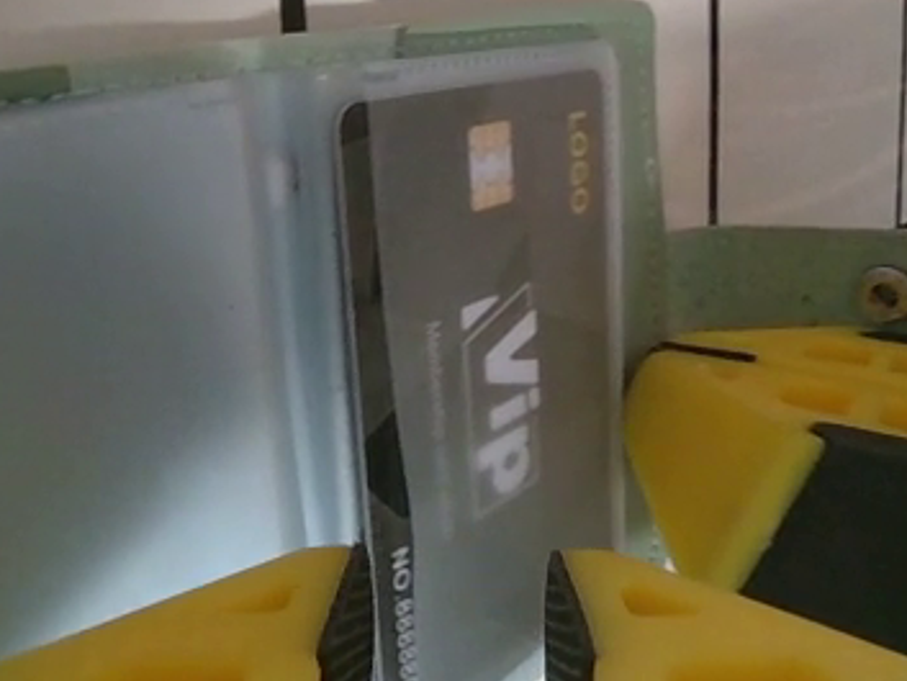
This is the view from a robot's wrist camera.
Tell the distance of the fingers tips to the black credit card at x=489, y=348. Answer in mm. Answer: 48 mm.
